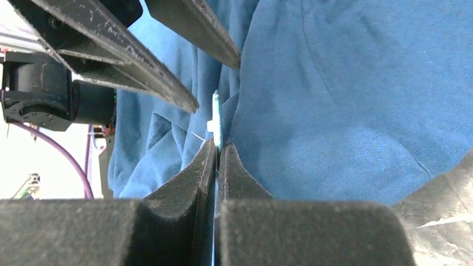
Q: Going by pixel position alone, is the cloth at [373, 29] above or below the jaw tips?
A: above
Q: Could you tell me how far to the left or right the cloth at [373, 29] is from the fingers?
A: right: 9.9 centimeters
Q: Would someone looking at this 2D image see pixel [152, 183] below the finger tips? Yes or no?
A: yes
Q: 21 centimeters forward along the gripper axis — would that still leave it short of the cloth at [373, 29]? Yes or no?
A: no
